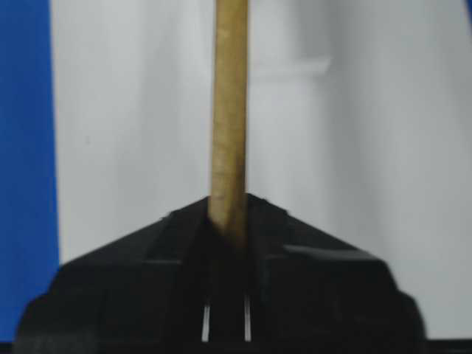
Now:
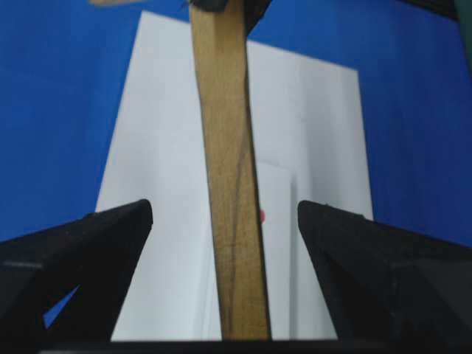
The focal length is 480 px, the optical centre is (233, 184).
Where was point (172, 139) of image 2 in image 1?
out of view
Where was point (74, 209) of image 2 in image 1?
out of view
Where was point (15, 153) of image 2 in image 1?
out of view
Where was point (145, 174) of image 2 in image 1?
out of view
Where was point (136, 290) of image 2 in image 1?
out of view
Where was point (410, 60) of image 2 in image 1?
out of view
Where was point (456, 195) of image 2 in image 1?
out of view
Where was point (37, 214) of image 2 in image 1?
out of view
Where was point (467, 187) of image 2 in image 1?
out of view
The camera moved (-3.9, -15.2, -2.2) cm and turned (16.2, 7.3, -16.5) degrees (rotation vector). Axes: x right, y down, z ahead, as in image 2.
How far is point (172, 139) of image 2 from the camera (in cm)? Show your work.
In image 1: out of view, so can't triangulate
Estimated depth: about 39.8 cm
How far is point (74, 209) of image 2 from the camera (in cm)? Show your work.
In image 1: out of view, so can't triangulate
Estimated depth: about 35.2 cm
